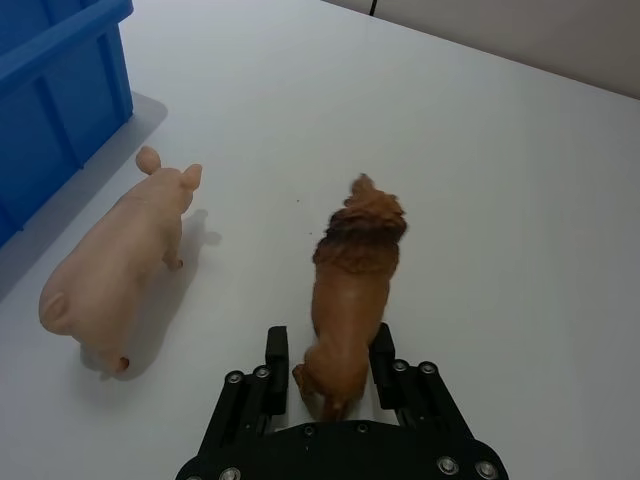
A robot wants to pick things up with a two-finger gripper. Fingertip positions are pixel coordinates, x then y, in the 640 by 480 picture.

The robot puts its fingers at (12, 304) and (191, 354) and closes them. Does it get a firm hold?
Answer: Yes

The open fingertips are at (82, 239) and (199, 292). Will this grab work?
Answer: Yes

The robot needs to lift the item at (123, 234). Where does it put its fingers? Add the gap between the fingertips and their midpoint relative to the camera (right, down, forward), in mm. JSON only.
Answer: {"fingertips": [[59, 249], [220, 280]], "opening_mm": 71, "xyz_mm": [-77, 11, 171]}

